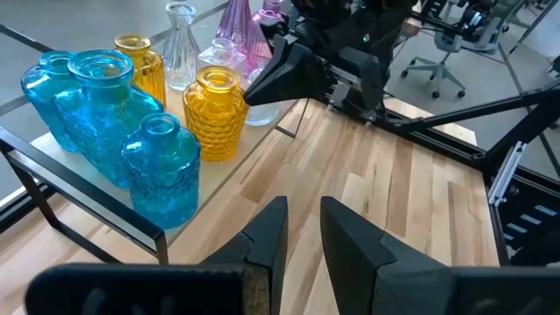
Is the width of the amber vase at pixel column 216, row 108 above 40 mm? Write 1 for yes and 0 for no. 1
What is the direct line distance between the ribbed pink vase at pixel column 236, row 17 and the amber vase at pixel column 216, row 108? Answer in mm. 234
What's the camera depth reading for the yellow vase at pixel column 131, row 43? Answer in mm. 308
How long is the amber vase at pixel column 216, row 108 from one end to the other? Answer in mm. 109
